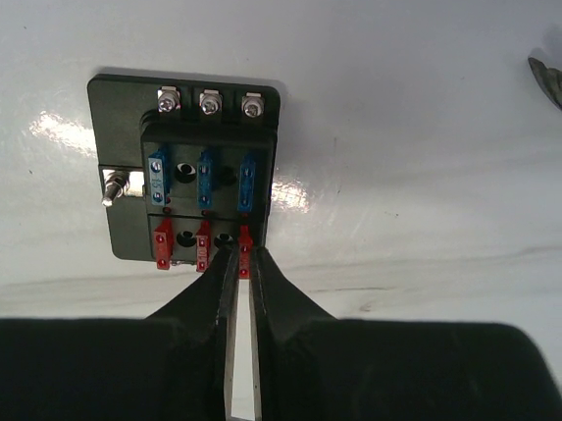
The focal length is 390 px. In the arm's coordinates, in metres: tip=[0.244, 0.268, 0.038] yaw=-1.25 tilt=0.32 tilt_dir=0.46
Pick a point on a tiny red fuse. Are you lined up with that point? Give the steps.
Tiny red fuse: at (244, 234)
Where the gripper would land: (241, 215)
Offset right in the image ~ 0.003 m
Offset up in the image ~ 0.006 m (as if seen from straight overhead; perspective puts the point's pixel below the landing spot)
Image right, in the arm's axes = (cos(yaw), sin(yaw)) = (cos(-1.25), sin(-1.25)) = (0.315, -0.949)
Image up, in the arm's axes = (-sin(yaw), cos(yaw)) = (0.949, 0.315)
Move = offset right * image right + offset up * image up = 0.003 * (0.315, -0.949) + 0.006 * (0.949, 0.315) = (0.007, -0.001) m
Target = tip + move = (0.244, 0.268) + (0.007, -0.001) = (0.251, 0.267) m
Distance to move = sqrt(0.007**2 + (-0.001)**2) = 0.007 m
Lined up (within 0.02 m)? 0.007 < 0.02, so yes
